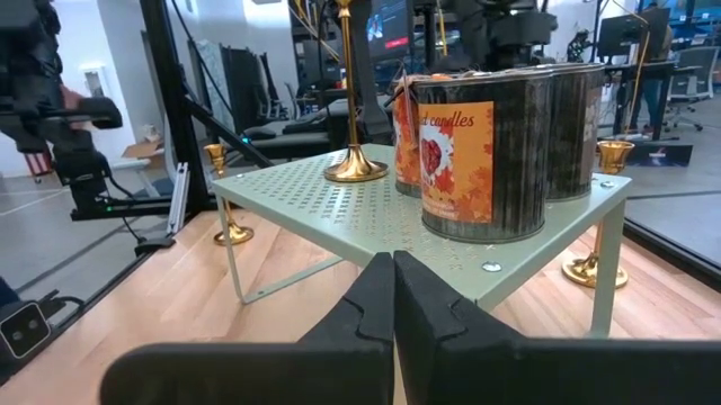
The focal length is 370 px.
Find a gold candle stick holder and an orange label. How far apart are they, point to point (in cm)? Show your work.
Gold candle stick holder: at (579, 269), depth ≈ 44.0 cm
Orange label: at (456, 124), depth ≈ 17.0 cm
Gap across the image ≈ 25.0 cm
Depth gap = 44.0 - 17.0 = 27.0 cm
Distance = sqrt(gap across the image^2 + depth gap^2) = sqrt(25.0^2 + 27.0^2) = 36.8 cm
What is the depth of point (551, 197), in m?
0.24
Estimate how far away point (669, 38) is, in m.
3.10
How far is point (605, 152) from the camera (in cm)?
38.6
